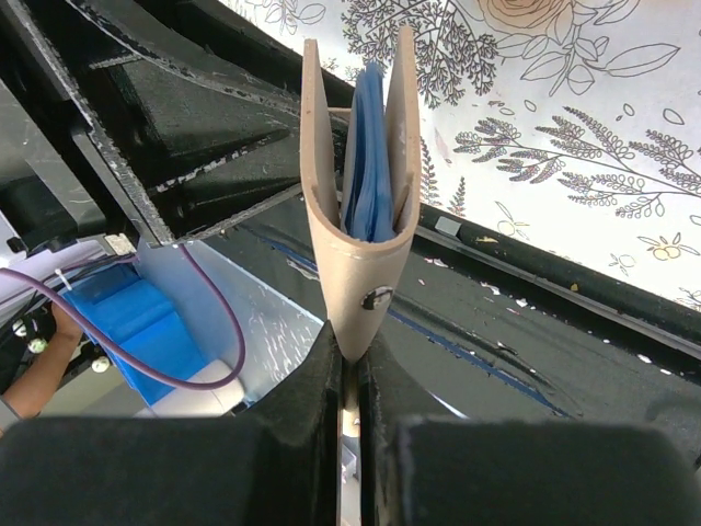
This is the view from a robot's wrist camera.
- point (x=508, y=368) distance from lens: 0.265 metres
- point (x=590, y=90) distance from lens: 0.160 metres
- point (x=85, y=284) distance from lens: 0.816 metres
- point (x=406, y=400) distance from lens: 0.083 metres
